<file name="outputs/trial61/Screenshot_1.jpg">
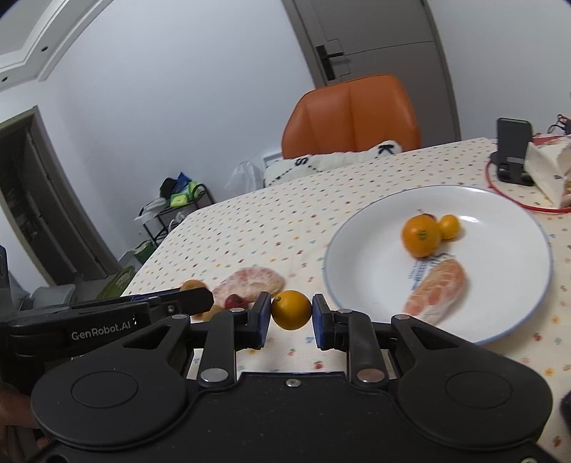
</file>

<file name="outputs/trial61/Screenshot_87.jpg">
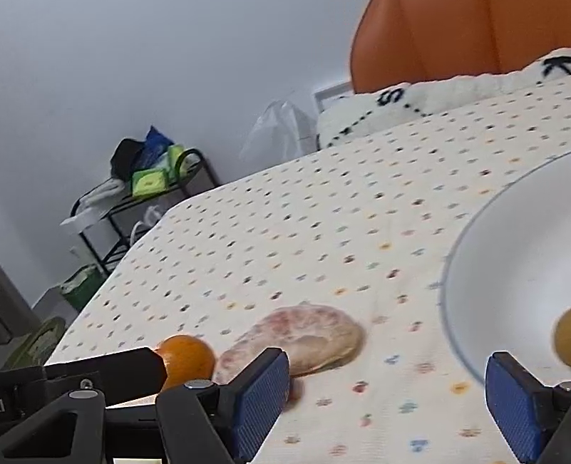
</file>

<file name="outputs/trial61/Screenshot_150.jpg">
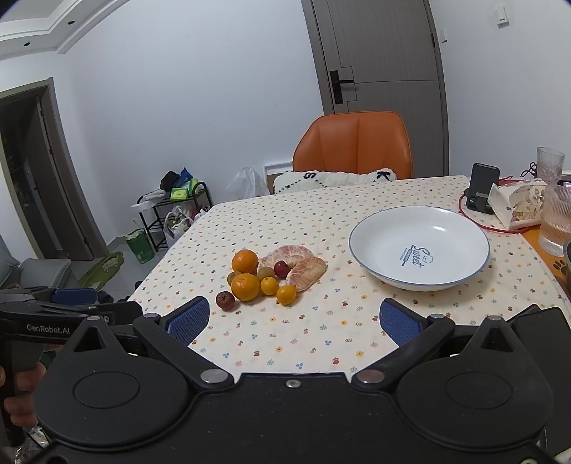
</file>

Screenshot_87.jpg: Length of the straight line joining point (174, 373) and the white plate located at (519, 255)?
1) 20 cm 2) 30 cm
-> 1
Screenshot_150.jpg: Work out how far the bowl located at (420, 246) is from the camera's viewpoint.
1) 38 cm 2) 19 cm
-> 1
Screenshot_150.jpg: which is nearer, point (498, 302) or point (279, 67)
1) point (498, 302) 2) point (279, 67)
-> 1
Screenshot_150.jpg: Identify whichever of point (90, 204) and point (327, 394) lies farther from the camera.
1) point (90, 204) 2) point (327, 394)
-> 1
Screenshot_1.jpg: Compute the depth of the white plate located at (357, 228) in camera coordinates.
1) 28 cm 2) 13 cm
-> 1
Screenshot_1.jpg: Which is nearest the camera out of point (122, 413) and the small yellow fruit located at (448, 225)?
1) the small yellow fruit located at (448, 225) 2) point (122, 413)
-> 2
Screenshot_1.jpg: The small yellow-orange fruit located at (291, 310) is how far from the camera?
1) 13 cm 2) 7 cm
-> 1
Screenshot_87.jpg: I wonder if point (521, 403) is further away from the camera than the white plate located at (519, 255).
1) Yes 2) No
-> 2
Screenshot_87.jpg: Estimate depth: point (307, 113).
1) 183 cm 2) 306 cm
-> 1
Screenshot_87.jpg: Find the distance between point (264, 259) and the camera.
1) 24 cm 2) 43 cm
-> 2
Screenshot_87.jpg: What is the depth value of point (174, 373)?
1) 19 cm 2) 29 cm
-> 2
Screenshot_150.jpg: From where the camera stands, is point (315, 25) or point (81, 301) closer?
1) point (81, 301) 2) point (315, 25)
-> 1
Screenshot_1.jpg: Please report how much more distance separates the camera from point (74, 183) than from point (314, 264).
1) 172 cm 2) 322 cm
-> 1
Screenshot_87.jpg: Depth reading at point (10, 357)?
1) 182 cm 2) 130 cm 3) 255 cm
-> 3
